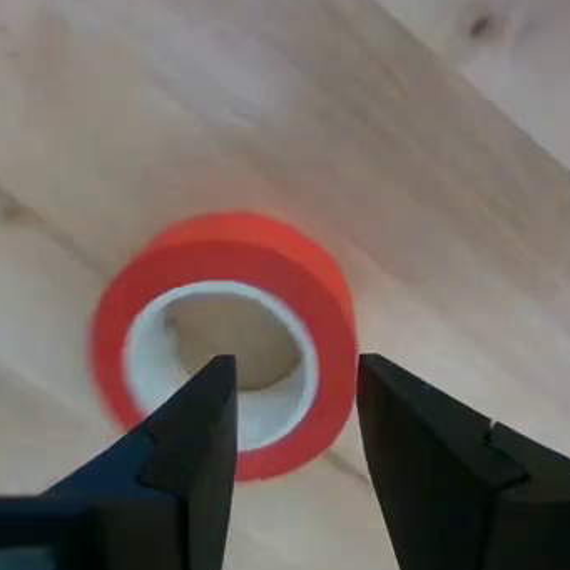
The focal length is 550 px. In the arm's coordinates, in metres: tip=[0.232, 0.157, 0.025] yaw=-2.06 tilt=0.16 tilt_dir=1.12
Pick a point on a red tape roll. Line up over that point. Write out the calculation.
Red tape roll: at (223, 341)
Where the gripper would land: (315, 358)
Gap right in the image: about -0.027 m
Gap up in the image: about -0.009 m, after correcting for the viewing angle (in raw pixels, the point is above the landing spot)
Image right, in the arm's axes = (cos(yaw), sin(yaw)) = (cos(-2.06), sin(-2.06)) = (-0.470, -0.883)
Image up, in the arm's axes = (-sin(yaw), cos(yaw)) = (0.883, -0.470)
Move = gap right * image right + gap up * image up = -0.027 * (-0.470, -0.883) + (-0.009) * (0.883, -0.470) = (0.005, 0.028) m
New position = tip + move = (0.232, 0.157) + (0.005, 0.028) = (0.237, 0.185) m
Distance to move = sqrt(0.005^2 + 0.028^2) = 0.028 m
Lined up to begin with (within 0.02 m)? 0.028 >= 0.02, so no
